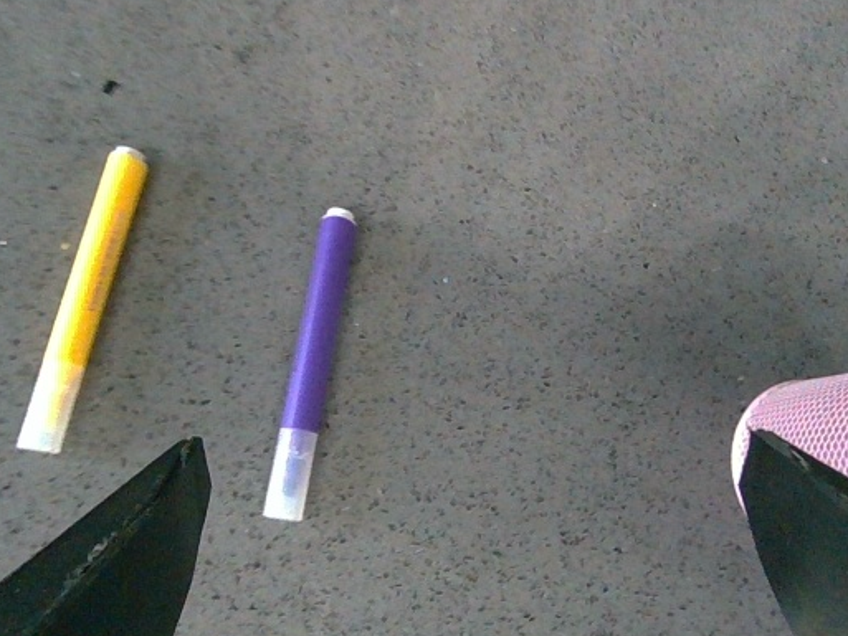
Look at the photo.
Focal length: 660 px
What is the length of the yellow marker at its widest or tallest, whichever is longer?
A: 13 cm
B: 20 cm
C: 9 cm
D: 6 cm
A

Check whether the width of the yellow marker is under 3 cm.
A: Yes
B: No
A

